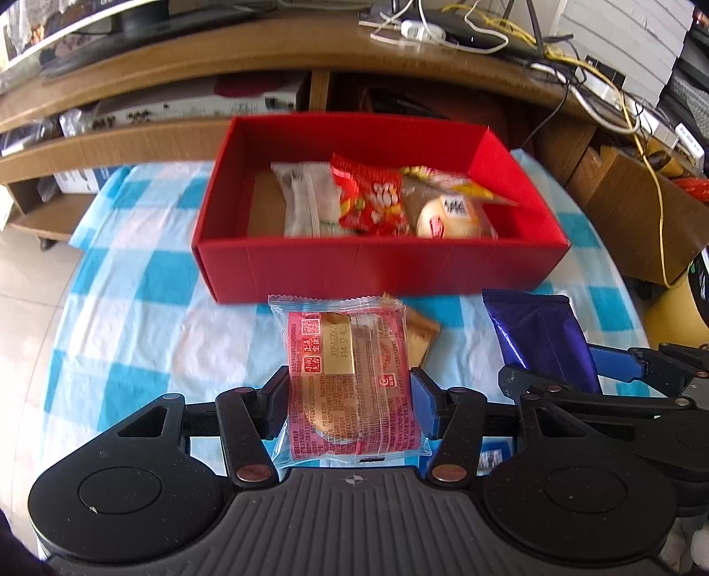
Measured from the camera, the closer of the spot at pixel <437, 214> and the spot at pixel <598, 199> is the spot at pixel <437, 214>.
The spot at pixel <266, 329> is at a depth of 23.9cm.
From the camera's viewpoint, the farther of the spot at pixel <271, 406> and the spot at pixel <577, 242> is the spot at pixel <577, 242>.
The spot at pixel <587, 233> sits 34.1cm from the camera.
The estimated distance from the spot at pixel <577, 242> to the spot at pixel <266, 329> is 36.0cm.
